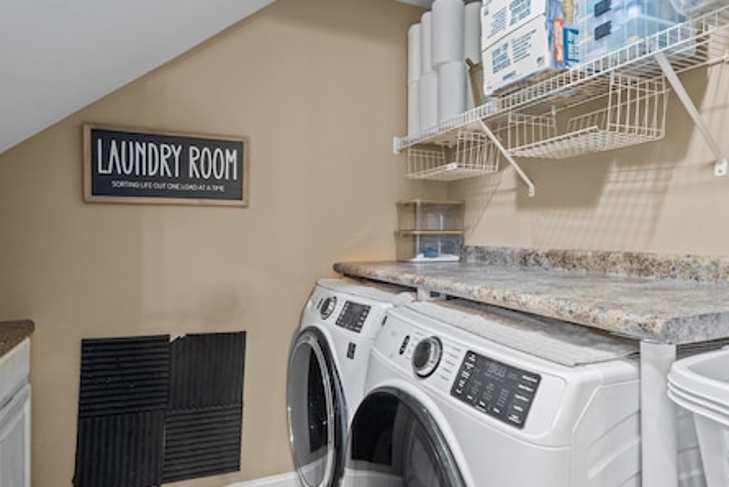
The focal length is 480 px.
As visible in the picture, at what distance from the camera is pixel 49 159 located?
1.92 metres

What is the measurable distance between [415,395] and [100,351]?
1.47 metres

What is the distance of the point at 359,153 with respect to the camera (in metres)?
2.43

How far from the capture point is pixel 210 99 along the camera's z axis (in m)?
2.16

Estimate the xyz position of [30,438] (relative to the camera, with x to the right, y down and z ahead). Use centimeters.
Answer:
(-123, 72, 185)

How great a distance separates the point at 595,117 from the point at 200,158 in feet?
5.27

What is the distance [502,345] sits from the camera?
3.29 ft

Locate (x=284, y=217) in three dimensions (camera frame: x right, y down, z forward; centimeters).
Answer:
(-37, -12, 228)

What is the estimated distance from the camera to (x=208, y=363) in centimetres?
213

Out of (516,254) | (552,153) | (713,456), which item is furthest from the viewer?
(516,254)

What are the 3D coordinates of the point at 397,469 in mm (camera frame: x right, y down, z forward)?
(85, 565, 1202)

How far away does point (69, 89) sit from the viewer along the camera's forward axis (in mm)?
1723

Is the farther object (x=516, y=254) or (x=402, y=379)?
(x=516, y=254)

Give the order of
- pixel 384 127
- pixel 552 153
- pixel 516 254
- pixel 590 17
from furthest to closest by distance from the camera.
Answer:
pixel 384 127, pixel 516 254, pixel 552 153, pixel 590 17

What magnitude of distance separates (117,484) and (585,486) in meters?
1.91

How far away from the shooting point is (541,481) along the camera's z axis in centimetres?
77

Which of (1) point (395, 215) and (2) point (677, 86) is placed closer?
(2) point (677, 86)

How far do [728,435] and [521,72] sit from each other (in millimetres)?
1180

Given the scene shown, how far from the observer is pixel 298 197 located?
2.31m

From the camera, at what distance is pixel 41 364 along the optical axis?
1.91 metres

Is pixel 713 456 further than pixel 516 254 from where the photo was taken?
No

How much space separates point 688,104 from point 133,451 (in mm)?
2307

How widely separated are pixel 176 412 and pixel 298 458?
555 mm
